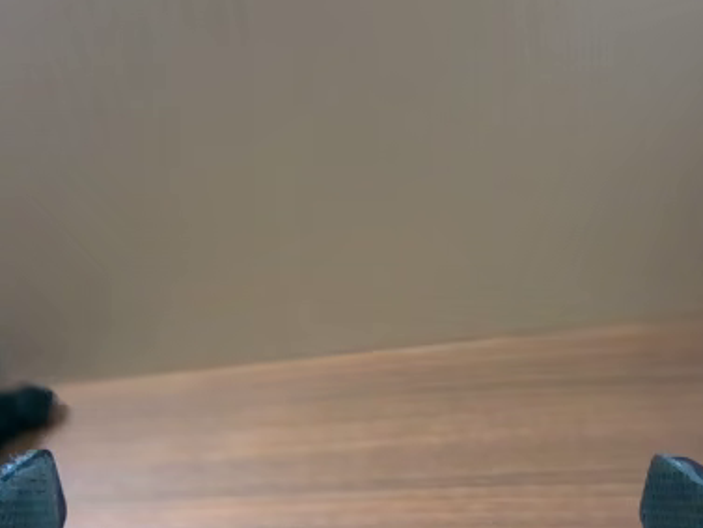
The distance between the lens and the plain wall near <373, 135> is 580 millimetres.
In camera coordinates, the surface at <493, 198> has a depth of 580 millimetres.
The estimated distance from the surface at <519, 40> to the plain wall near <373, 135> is 155 millimetres.
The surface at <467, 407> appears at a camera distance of 523 millimetres.
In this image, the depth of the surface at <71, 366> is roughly 767 millimetres.
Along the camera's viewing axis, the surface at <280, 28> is 561 millimetres out.
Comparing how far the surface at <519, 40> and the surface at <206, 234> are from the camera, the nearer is the surface at <519, 40>.
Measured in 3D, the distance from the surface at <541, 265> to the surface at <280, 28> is 338 millimetres.
